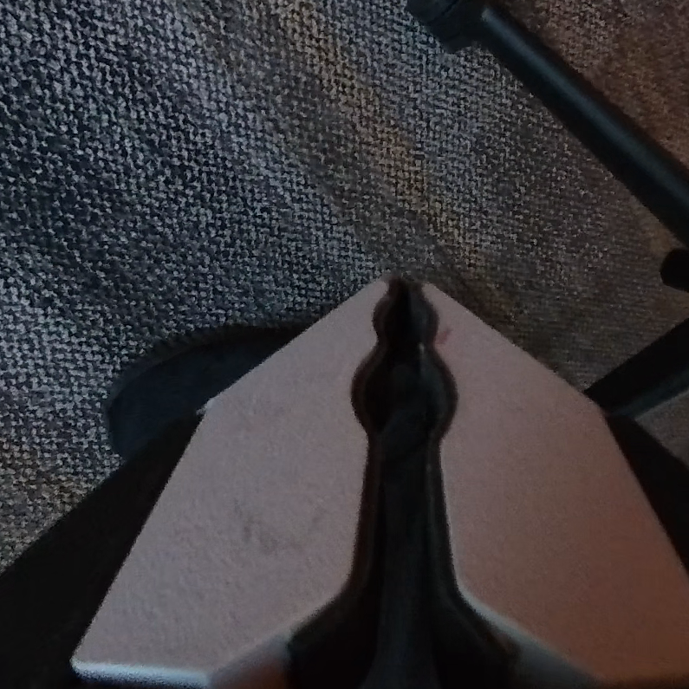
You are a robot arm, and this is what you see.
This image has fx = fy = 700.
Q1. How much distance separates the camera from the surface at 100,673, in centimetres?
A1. The depth of the surface at 100,673 is 6.6 centimetres.

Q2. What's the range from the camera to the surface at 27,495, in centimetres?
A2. The surface at 27,495 sits 53.1 centimetres from the camera.

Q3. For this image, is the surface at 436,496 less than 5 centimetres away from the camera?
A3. no

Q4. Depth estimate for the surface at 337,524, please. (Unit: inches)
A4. From the lens, the surface at 337,524 is about 3.1 inches away.

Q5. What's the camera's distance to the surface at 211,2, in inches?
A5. The surface at 211,2 lies at roughly 19.0 inches from the camera.

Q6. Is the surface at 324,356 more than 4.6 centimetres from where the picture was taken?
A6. yes

